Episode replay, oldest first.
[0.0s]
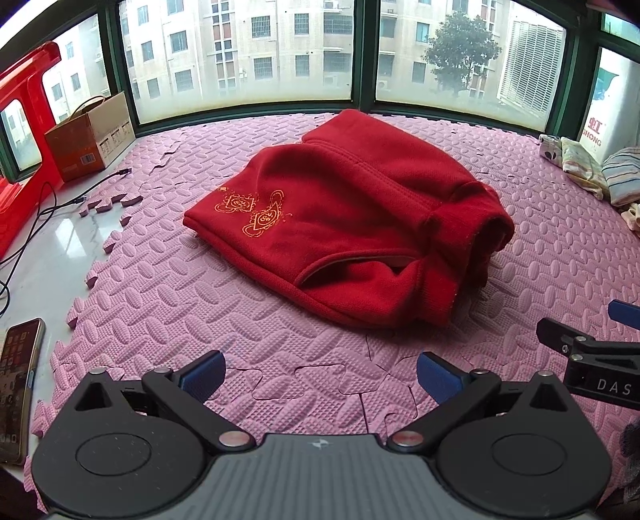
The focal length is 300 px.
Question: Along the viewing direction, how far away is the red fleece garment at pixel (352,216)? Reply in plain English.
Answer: It's roughly 244 mm from the lens.

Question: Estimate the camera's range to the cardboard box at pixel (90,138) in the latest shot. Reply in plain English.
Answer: The camera is 421 mm from the cardboard box at pixel (90,138) in the latest shot.

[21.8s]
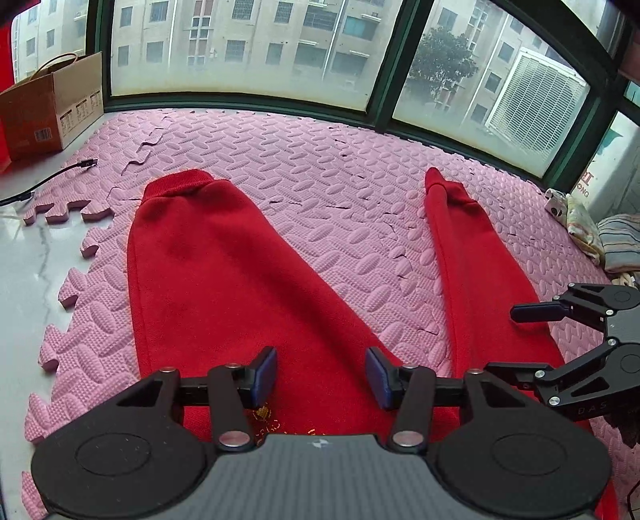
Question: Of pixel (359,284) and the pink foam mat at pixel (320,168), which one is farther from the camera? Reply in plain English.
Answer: The pink foam mat at pixel (320,168), it's more distant.

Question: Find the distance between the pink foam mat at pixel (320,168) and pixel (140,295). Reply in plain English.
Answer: I'd say 272 mm.

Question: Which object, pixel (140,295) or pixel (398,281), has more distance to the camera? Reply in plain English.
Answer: Pixel (398,281), by depth.

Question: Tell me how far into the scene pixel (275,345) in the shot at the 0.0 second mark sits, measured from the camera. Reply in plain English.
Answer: It's about 206 mm away.

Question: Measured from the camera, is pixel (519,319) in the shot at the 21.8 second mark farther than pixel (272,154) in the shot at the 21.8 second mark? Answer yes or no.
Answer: No

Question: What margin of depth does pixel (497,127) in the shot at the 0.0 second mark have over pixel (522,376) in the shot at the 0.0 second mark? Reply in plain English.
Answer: by 438 mm

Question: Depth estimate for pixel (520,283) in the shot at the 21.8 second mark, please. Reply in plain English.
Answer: It's 272 mm away.

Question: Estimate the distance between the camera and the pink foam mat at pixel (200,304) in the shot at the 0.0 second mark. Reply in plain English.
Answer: About 233 mm from the camera.

